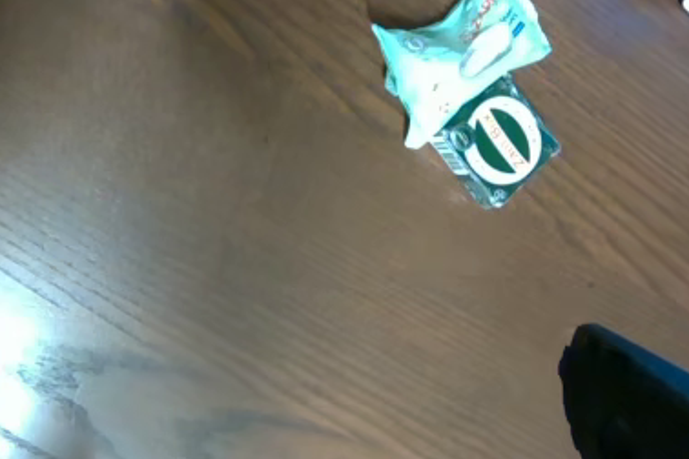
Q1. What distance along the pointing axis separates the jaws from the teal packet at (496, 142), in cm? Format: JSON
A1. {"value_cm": 26.9}

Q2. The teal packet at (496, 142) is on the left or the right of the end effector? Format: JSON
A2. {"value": "right"}

